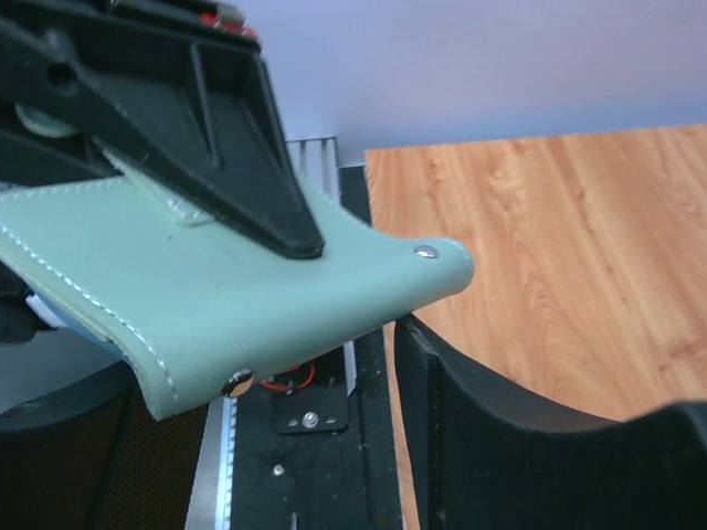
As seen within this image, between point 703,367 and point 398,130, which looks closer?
point 703,367

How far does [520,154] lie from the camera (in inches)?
25.02

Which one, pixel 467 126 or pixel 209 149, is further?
pixel 467 126

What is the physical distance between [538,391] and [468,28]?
1.342 ft

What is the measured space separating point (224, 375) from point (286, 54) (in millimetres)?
547

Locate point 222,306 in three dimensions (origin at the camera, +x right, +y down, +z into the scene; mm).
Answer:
(-28, 9, 102)

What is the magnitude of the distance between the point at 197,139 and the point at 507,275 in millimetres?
445

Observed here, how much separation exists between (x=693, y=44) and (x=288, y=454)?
66.5 centimetres

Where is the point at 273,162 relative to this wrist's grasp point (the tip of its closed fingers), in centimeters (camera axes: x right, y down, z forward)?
(-1.1, -5.1, 0.0)

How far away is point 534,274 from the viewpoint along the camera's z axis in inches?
20.62

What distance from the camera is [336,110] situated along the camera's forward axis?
0.63 meters

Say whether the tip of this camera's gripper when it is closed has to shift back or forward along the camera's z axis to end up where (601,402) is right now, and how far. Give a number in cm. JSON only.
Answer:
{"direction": "forward", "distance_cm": 29.2}

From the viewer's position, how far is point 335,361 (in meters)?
0.47

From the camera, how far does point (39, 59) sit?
11.5 centimetres

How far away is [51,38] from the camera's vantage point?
121 millimetres

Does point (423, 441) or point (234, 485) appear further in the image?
point (234, 485)

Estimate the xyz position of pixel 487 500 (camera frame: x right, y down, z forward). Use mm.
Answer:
(18, 32, 66)

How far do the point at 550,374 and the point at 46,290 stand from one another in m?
0.45

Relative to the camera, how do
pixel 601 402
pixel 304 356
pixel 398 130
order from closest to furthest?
1. pixel 304 356
2. pixel 601 402
3. pixel 398 130

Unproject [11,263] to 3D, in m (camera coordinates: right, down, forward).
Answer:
(-0.071, 0.000, 0.093)

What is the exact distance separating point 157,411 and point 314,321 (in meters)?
0.04

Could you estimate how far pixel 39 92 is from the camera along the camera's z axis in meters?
0.12

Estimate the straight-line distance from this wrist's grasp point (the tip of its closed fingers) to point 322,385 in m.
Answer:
0.32

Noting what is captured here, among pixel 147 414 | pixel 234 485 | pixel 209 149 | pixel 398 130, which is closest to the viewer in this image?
pixel 147 414

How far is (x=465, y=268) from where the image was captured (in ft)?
0.48

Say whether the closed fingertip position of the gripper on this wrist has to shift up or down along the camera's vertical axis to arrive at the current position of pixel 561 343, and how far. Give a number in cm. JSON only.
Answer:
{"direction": "down", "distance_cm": 5.8}

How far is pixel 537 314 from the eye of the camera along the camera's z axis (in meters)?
0.50
